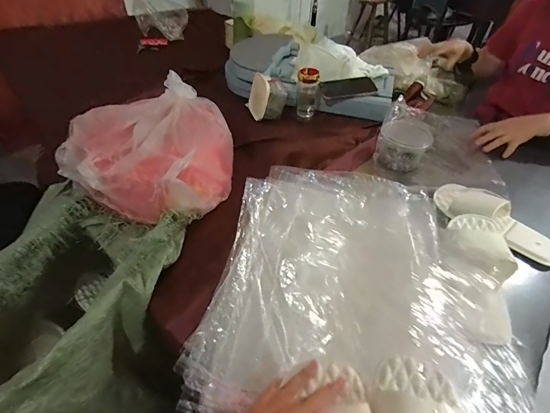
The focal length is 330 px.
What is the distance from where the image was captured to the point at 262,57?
3.197 ft

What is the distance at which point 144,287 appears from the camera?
0.492 meters

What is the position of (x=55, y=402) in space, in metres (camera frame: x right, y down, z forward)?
(-0.300, 0.267, 0.445)

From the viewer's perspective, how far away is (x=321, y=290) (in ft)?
1.582

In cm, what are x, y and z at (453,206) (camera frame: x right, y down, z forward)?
(34.8, 0.1, 63.4)

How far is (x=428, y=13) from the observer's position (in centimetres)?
230.9

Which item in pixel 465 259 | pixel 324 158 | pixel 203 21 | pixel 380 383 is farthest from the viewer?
pixel 203 21

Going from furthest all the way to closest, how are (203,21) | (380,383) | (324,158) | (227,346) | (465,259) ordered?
(203,21)
(324,158)
(465,259)
(227,346)
(380,383)

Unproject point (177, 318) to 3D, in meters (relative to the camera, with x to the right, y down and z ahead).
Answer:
(-0.143, 0.165, 0.480)

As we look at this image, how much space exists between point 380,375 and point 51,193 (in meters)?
0.650

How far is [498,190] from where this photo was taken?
0.685m

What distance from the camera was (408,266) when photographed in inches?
19.76

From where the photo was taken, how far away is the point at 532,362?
17.75 inches

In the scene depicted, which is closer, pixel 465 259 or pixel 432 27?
pixel 465 259

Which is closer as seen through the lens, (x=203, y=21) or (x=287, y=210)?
(x=287, y=210)

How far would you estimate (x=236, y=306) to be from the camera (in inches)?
18.28

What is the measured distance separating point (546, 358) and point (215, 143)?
0.597m

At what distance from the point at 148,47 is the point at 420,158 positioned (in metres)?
1.031

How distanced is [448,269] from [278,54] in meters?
0.775

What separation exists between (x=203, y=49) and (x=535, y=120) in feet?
3.484

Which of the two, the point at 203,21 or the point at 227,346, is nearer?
the point at 227,346

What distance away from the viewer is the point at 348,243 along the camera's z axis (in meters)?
0.538

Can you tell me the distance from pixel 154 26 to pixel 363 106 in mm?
883
